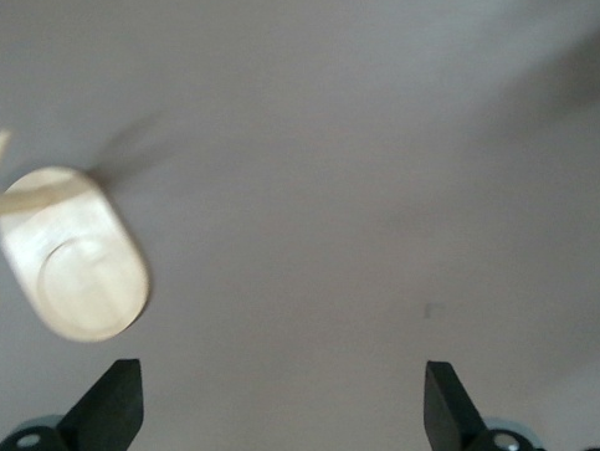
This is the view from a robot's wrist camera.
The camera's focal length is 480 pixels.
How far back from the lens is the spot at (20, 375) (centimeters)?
61.2 centimeters
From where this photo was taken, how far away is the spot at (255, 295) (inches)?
24.1 inches
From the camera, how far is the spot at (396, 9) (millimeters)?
577 millimeters
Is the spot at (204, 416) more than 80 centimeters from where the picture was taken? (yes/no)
No
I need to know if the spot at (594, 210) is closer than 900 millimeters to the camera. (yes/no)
Yes
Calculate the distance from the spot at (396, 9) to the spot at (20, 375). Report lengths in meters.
0.651 meters
